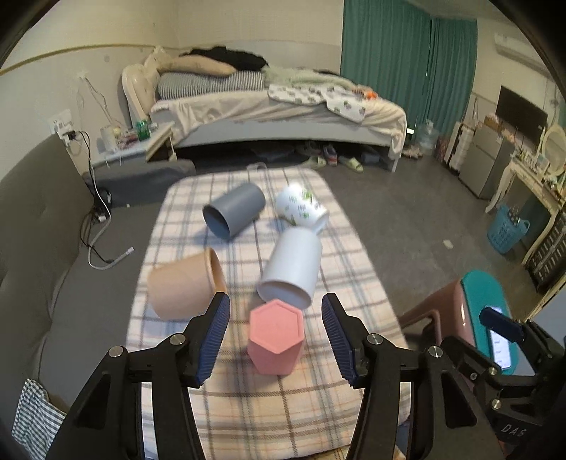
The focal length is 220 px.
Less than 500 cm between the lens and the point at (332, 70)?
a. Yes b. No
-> a
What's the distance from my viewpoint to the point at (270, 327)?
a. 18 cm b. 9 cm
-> a
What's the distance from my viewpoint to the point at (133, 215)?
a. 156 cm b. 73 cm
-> b
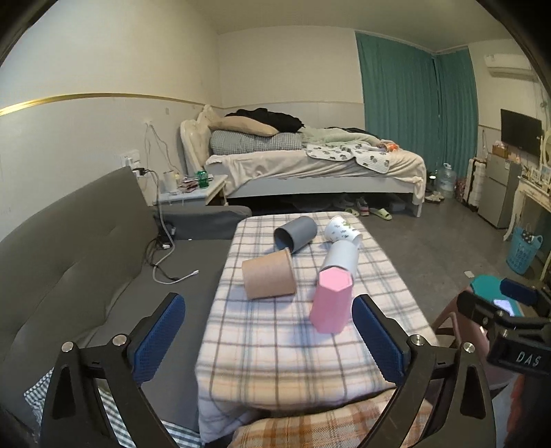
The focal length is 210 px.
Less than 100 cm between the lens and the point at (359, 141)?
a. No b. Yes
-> a
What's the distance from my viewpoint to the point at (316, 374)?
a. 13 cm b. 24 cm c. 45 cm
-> b
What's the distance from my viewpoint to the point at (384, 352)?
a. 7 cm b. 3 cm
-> a
